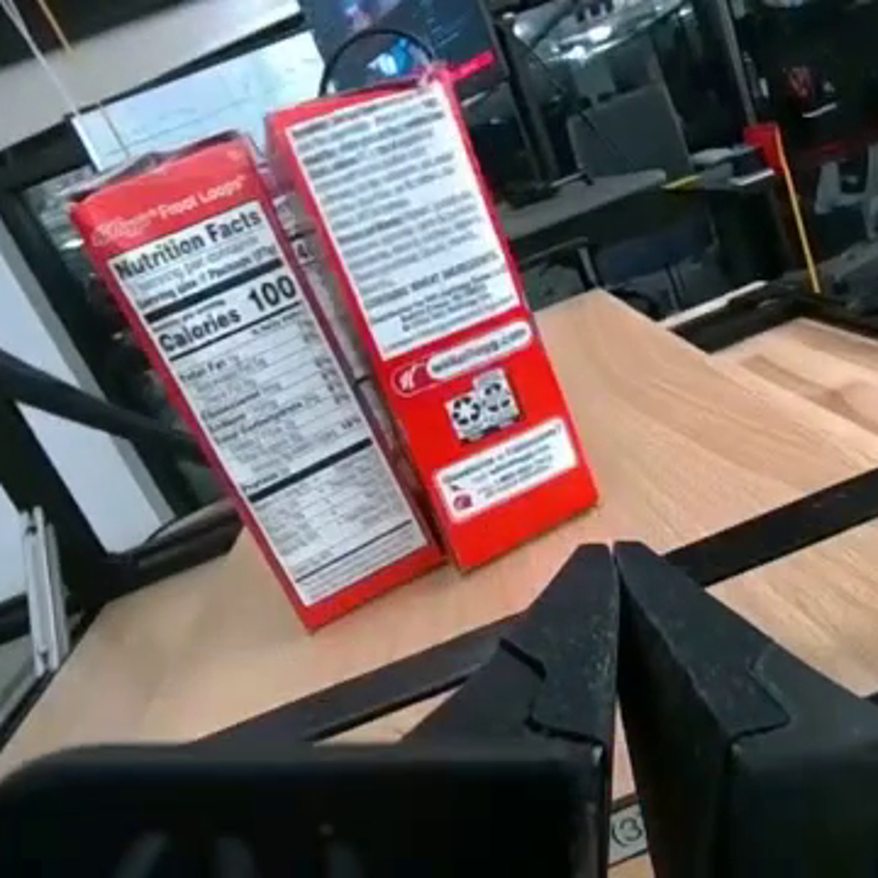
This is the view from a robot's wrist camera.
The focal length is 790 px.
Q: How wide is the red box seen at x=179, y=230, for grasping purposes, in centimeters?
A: 3.9 cm
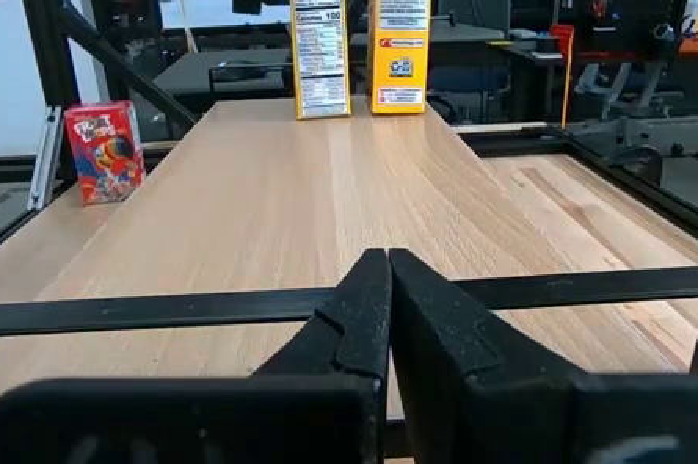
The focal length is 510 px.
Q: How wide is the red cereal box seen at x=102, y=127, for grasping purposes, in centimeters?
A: 7.9 cm
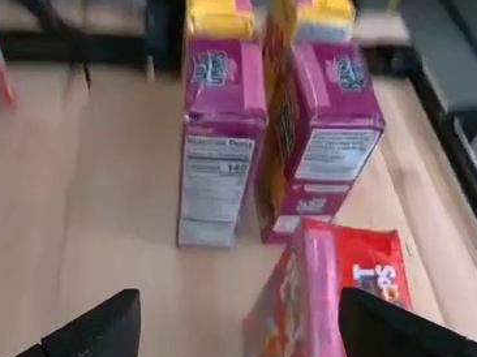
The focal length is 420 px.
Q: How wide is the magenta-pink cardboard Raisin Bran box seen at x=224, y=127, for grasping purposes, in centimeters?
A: 4.1 cm
